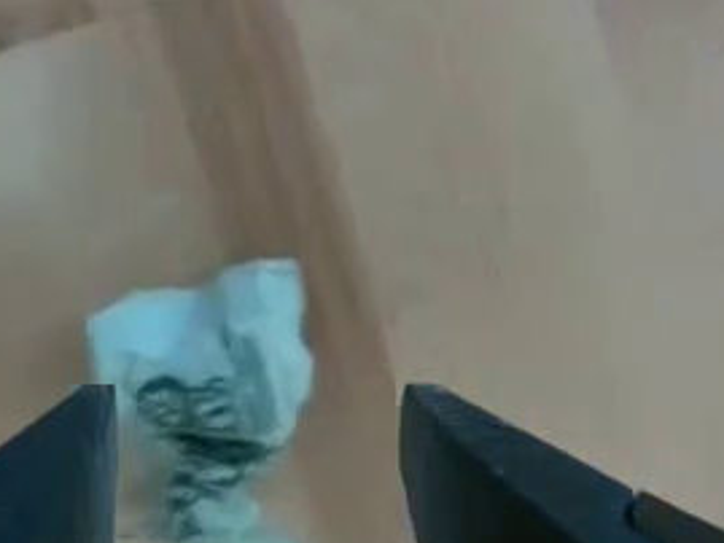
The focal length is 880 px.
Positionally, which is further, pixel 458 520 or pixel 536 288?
pixel 536 288

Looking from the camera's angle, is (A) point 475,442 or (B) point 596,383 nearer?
(A) point 475,442

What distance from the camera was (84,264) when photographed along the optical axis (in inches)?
4.93

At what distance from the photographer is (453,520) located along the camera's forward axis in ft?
0.328

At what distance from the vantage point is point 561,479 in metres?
0.086

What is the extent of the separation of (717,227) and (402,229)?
0.050m

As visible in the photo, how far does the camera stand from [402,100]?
0.133 metres

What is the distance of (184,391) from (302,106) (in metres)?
0.045

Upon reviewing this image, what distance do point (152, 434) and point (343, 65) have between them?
60 millimetres

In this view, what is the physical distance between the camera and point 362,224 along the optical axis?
135 millimetres

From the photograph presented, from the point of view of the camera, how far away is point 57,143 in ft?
0.399

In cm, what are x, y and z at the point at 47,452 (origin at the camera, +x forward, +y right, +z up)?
(8.1, -3.0, -1.8)

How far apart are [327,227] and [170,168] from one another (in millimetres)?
25

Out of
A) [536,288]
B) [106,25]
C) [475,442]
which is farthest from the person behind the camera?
[536,288]

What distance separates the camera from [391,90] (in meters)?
0.132

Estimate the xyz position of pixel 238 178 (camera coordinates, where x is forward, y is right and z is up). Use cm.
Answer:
(12.9, -1.9, 1.4)

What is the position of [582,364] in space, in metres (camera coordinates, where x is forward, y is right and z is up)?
(0.147, 0.034, -0.015)

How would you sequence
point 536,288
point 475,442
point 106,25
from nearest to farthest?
1. point 475,442
2. point 106,25
3. point 536,288

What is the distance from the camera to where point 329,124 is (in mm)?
131

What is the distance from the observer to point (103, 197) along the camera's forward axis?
0.408 feet

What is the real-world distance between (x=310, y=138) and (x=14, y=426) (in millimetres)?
62

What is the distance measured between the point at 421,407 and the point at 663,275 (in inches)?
2.16
